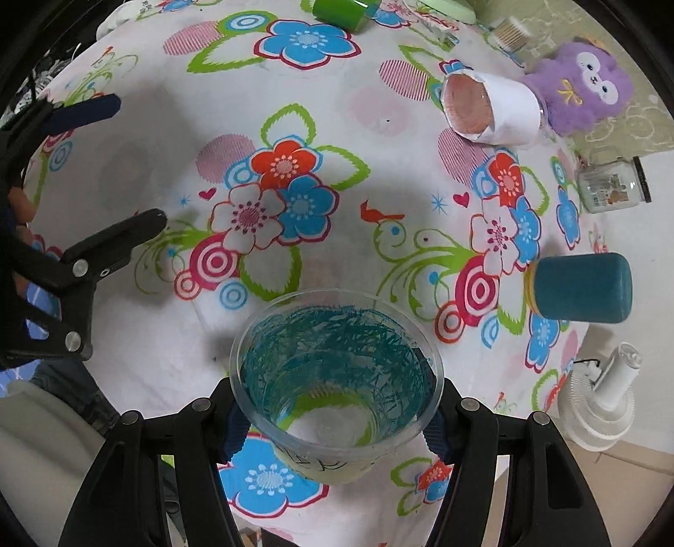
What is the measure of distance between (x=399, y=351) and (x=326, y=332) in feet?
0.11

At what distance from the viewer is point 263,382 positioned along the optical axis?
107 mm

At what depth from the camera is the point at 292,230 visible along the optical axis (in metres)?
0.15

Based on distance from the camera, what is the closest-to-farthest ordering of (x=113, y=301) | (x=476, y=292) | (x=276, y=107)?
(x=113, y=301) < (x=276, y=107) < (x=476, y=292)

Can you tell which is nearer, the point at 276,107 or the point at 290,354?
the point at 290,354

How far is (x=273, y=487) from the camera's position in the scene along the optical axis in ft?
0.46

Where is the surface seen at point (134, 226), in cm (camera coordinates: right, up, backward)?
(-8.6, 2.6, -8.4)

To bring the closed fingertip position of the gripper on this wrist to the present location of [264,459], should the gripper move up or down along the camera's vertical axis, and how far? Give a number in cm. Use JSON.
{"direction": "down", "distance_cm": 7.7}

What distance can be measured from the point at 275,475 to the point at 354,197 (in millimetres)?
194

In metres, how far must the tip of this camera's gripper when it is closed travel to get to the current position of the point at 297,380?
0.03

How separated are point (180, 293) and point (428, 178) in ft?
0.60

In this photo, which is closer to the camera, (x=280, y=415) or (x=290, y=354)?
(x=290, y=354)

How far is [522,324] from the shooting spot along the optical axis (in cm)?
19.9

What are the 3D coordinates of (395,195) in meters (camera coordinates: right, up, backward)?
(0.040, 0.062, -0.163)

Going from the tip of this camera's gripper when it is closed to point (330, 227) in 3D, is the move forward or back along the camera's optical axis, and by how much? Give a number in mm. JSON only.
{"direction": "forward", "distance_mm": 23}

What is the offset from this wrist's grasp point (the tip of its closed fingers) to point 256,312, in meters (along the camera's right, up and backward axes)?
(-0.046, 0.023, -0.012)

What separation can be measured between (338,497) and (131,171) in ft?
0.91

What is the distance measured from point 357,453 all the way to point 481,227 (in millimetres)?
190

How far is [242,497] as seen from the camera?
5.26 inches

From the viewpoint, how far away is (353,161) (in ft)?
0.51

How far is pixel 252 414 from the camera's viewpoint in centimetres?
7.3

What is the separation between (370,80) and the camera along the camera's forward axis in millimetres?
160

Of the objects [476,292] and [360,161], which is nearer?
[360,161]

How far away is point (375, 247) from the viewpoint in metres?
0.16

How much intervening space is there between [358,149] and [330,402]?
166 mm

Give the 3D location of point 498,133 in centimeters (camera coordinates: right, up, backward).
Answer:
(13.0, 12.3, -14.9)

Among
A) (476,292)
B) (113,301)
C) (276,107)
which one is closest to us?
(113,301)
